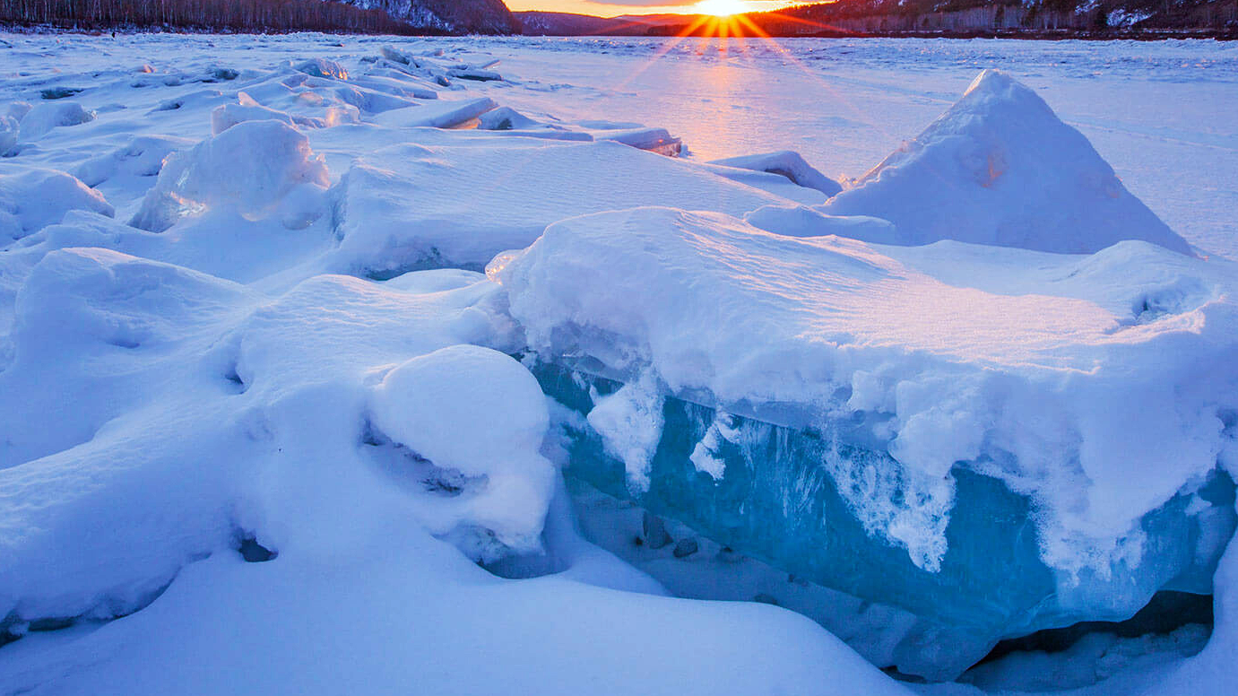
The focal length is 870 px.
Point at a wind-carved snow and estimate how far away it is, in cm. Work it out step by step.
Position in the image: (1003, 181)
Endpoints: (835, 195), (1186, 244)
Apparent span = sqrt((1186 - 835)**2 + (244 - 195)**2) = 354 px
True span ~ 97.0 cm
Depth = focal length * true span / apparent span = 870 * 97.0 / 354 = 238.4 cm
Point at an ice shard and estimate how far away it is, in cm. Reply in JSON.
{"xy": [922, 409], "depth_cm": 134.5}
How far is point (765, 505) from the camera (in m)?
1.452
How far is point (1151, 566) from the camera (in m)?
1.291
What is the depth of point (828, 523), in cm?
141.6
